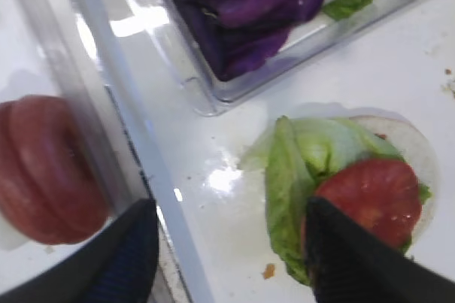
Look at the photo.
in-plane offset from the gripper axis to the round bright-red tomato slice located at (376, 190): Right 8 cm; down 3 cm.
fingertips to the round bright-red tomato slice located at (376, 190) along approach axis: 8 cm.
